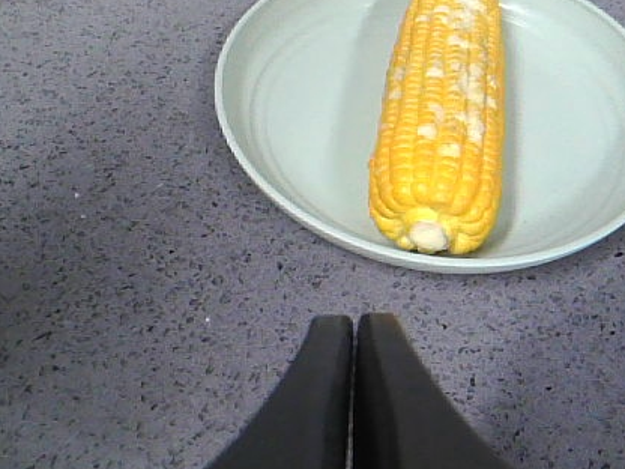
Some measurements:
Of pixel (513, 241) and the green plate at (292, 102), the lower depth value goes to pixel (513, 241).
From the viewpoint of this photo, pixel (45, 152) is 33.0 cm away.
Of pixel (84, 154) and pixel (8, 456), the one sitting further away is pixel (84, 154).
